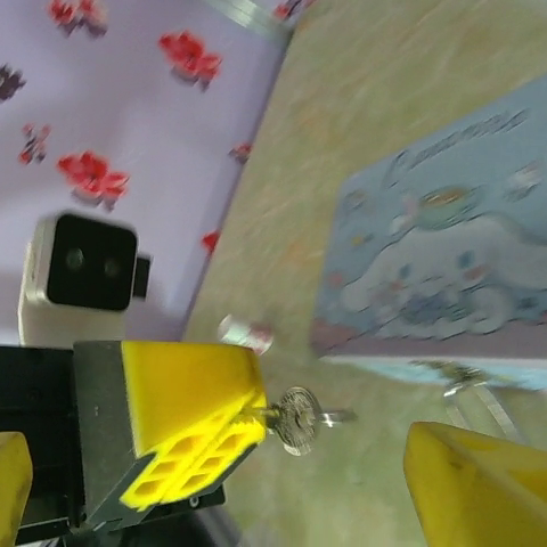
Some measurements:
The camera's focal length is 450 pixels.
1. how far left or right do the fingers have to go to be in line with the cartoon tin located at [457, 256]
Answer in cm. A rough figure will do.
My estimate is 11 cm right.
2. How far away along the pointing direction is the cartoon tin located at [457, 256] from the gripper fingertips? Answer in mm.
I'd say 120 mm.
